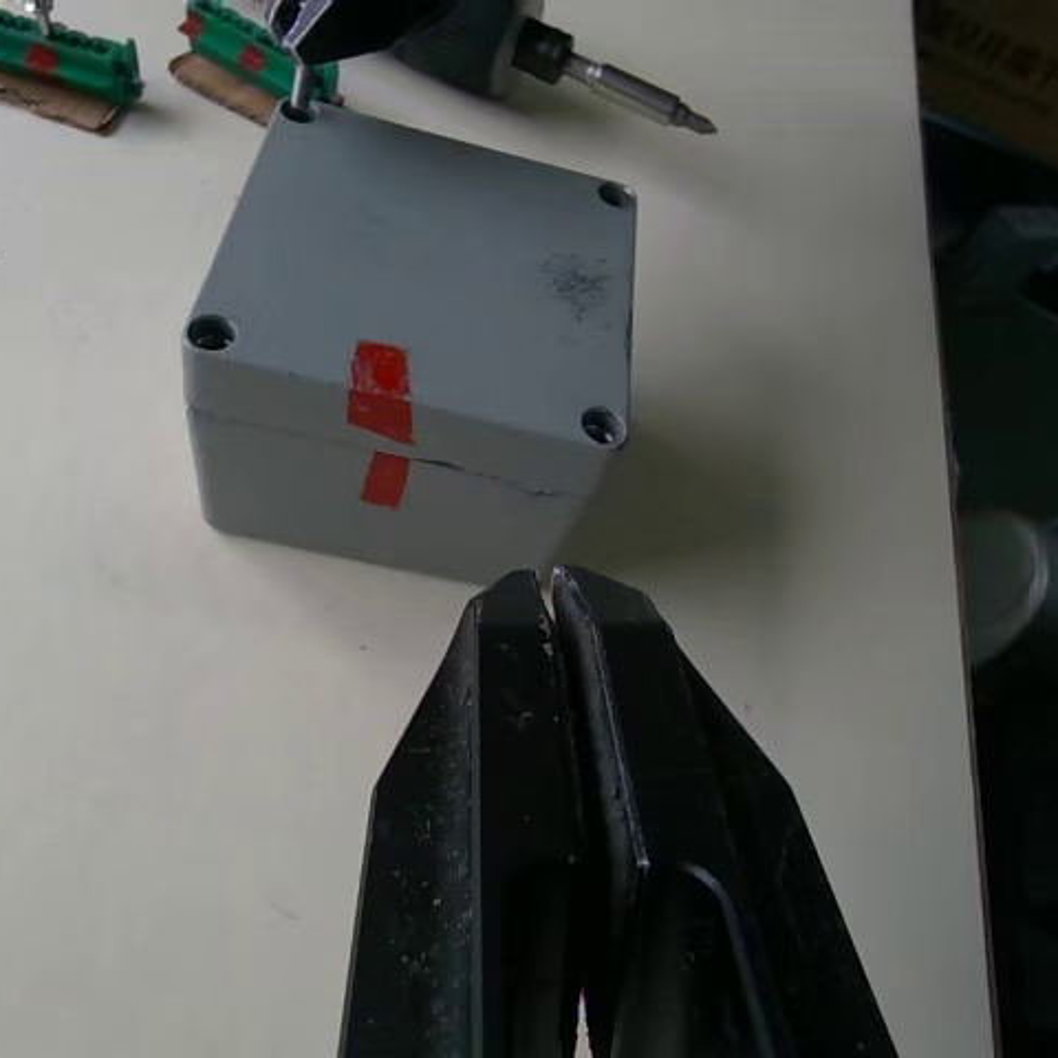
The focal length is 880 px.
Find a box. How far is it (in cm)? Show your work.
Position in the image: (408, 336)
Edges: (197, 302), (629, 391)
Apparent size = sqrt((629 - 197)**2 + (391 - 302)**2) = 441 px
Real size ~ 7.5 cm
Depth = focal length * real size / apparent size = 880 * 7.5 / 441 = 15.0 cm
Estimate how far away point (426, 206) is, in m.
0.17
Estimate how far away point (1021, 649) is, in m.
0.34
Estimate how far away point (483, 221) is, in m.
0.17
